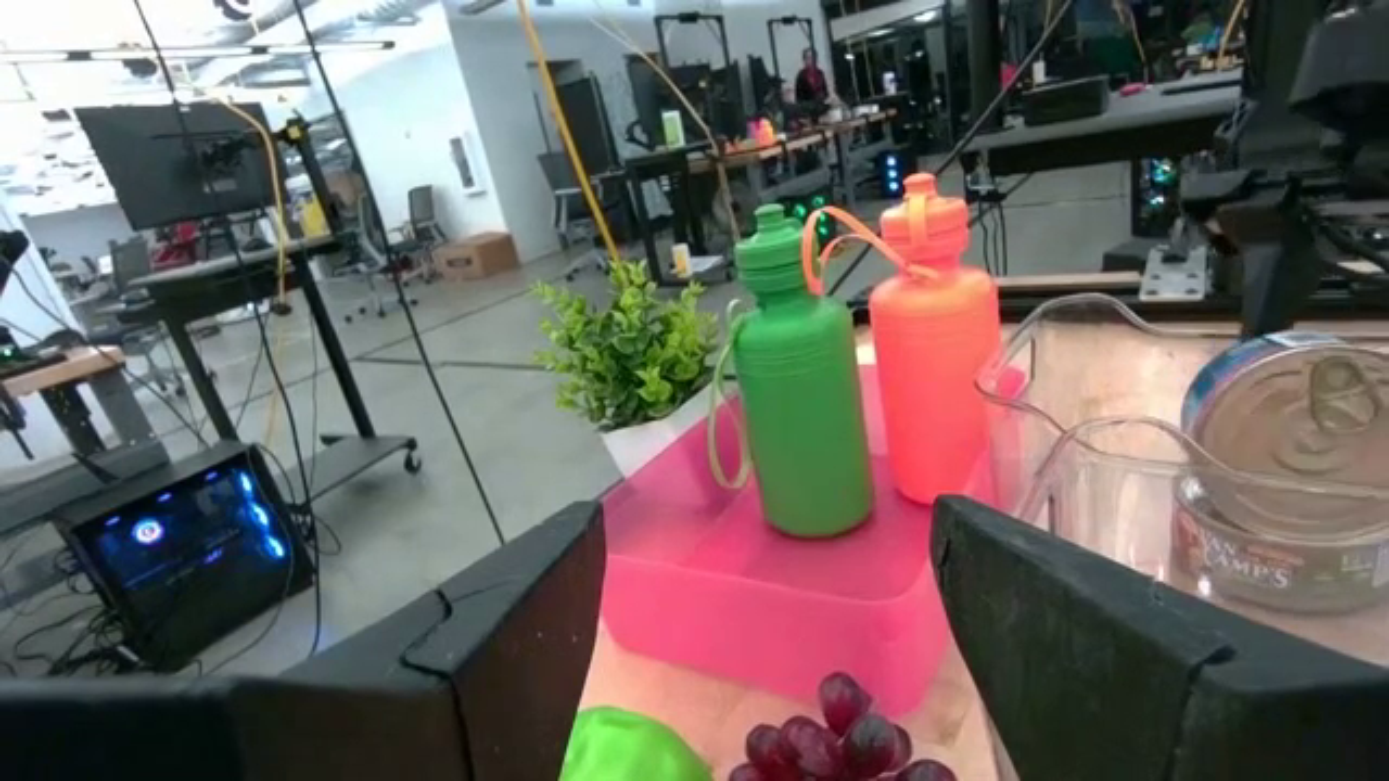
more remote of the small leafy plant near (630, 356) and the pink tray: the small leafy plant
